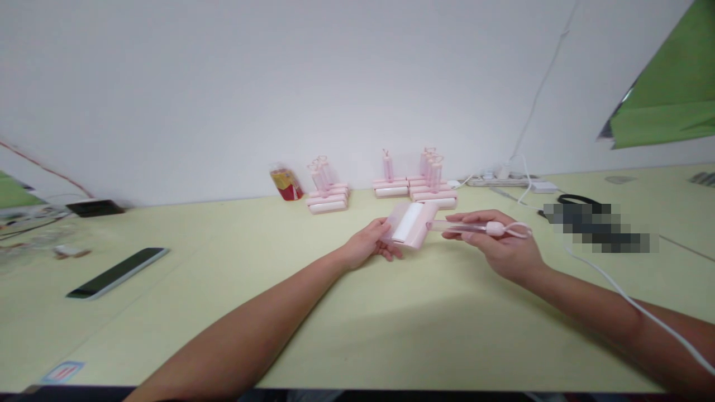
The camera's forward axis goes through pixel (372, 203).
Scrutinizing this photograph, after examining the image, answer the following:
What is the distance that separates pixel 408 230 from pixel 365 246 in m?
0.081

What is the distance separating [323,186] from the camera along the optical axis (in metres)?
0.536

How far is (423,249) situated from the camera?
0.376m

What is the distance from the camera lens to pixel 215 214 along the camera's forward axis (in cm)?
59.8

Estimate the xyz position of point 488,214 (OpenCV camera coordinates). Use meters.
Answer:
(0.152, 0.020, 0.239)

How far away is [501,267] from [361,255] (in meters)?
0.194

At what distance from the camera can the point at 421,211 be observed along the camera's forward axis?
1.077 feet

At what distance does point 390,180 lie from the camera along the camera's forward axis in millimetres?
599

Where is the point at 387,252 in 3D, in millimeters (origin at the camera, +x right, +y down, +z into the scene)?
(29, 130, 368)

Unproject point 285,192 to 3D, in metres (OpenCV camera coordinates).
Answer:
(-0.316, -0.054, 0.658)

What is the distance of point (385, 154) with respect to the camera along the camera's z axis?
1.784 ft

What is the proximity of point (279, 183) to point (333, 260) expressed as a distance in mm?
472

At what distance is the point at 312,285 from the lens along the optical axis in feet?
0.894

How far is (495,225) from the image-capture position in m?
0.227

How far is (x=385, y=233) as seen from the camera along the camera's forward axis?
0.328 m
